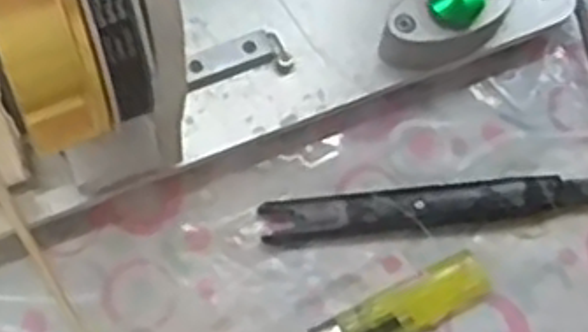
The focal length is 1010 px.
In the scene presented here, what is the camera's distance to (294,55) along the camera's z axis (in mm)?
435

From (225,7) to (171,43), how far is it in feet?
0.50

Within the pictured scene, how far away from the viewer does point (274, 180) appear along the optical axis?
43.9 centimetres

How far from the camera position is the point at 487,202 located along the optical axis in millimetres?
435

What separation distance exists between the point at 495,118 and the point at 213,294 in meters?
0.15

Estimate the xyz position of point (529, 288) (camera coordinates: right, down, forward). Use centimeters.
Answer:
(9.7, 5.1, 43.4)

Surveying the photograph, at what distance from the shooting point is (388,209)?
425mm

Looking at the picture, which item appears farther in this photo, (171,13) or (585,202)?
(585,202)

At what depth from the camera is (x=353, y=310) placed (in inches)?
16.38

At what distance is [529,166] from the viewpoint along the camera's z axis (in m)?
0.45

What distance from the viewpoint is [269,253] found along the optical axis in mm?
425

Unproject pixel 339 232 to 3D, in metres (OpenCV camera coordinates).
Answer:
(0.019, 0.028, 0.426)

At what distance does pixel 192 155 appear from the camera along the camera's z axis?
1.373 ft

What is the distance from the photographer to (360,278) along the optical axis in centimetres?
42.8

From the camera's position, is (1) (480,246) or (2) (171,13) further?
(1) (480,246)

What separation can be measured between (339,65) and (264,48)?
0.03 meters

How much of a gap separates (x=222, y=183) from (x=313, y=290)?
0.06 meters

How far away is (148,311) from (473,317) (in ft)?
0.44

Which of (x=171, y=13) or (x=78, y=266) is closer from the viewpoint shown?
(x=171, y=13)

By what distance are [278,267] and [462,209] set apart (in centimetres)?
8.2

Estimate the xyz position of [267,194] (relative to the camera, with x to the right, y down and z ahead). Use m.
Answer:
(-0.012, 0.012, 0.436)
